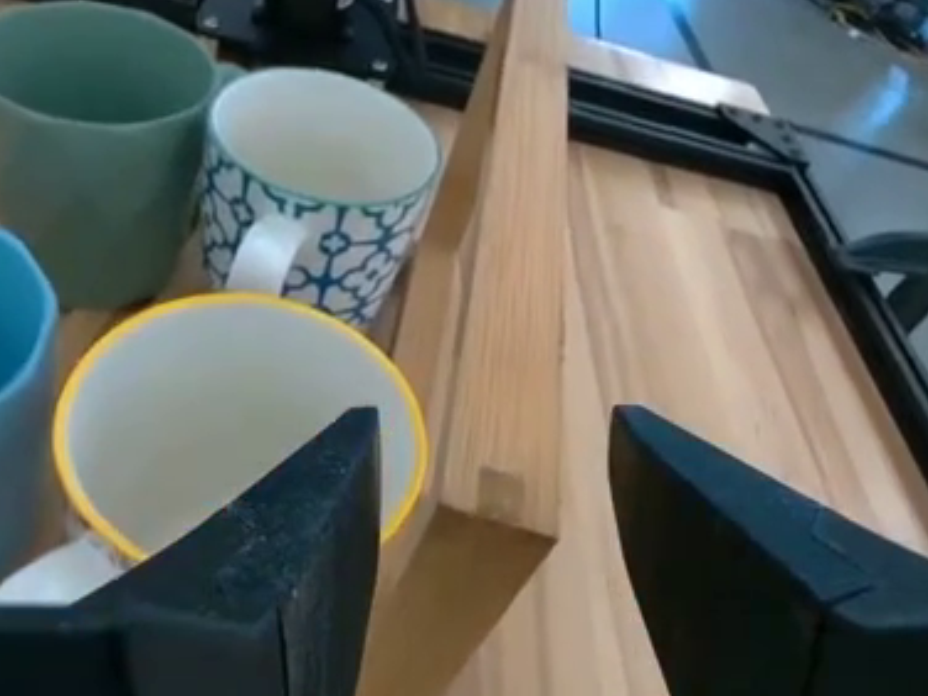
Assuming identical actual sizes, which would cover fewer pixels: the yellow-rimmed mug at pixel (228, 371) or the teal-green mug at pixel (92, 82)?
Answer: the teal-green mug
Using a camera frame where z increases straight out from the lens, is the z value of the teal-green mug at pixel (92, 82) smaller than that of the yellow-rimmed mug at pixel (228, 371)?
Answer: no
Reading the picture upward from its lower edge, which comes last, the yellow-rimmed mug at pixel (228, 371) or the teal-green mug at pixel (92, 82)?
Answer: the teal-green mug
If you spun the picture half a turn, which of the yellow-rimmed mug at pixel (228, 371) or the teal-green mug at pixel (92, 82) would sit higher in the frame?
Answer: the yellow-rimmed mug
